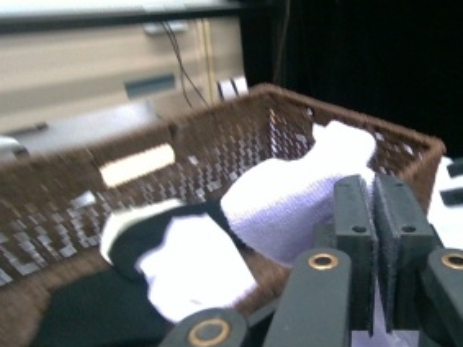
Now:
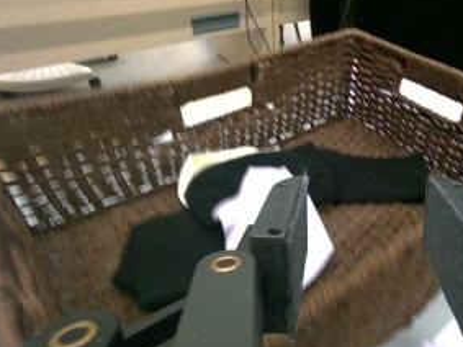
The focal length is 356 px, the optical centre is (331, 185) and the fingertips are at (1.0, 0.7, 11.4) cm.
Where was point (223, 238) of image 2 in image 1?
[146, 289]
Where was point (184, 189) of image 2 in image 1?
[107, 246]
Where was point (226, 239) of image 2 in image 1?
[149, 289]
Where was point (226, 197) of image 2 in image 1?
[150, 249]
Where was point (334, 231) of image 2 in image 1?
[259, 269]
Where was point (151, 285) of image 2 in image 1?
[70, 345]
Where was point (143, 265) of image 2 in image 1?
[63, 328]
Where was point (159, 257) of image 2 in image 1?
[80, 316]
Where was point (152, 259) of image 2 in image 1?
[73, 319]
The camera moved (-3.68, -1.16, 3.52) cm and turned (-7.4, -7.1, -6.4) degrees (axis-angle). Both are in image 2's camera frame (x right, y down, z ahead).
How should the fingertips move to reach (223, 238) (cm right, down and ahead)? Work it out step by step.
Match in image 1: (146, 289)
Lens distortion: small
Corrected for the turn = (146, 289) rotated by (7.4, 7.1, 6.4) degrees = (196, 219)
Shift in x = 196 − 223 = -27 px
Pixels from centre = 196 − 331 = -135 px
Depth = (focal length × move right − pixels from centre × move ahead) / shift = (356 × (-3.68) − (-135) × 3.52) / (-27) = (-1310.08 − (-475.2)) / (-27) = -834.88 / (-27) = 30.9 cm
Right of the camera = (x − centre x) × depth / focal length = (223 − 331) × 30.9 / 356 = -9.4 cm
Down from the camera = (y − centre y) × depth / focal length = (238 − 185) × 30.9 / 356 = 4.6 cm
From the fingertips = (right, down, depth) − fingertips = (-9.4, 4.6, 30.9) − (1.0, 0.7, 11.4) = (-10.4, 3.9, 19.5) cm
Between the fingers? no
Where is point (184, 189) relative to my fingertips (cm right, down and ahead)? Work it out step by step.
Match in image 1: (107, 246)
Lens distortion: small, but the shift is too small to rely on once the turn is undone
Depth ≈ 33.4 cm
Right of the camera = (x − centre x) × depth / focal length = (184 − 331) × 33.4 / 356 = -13.8 cm
Down from the camera = (y − centre y) × depth / focal length = (189 − 185) × 33.4 / 356 = 0.4 cm
From the fingertips = (right, down, depth) − fingertips = (-13.8, 0.4, 33.4) − (1.0, 0.7, 11.4) = (-14.8, -0.3, 22.0) cm
Between the fingers? no
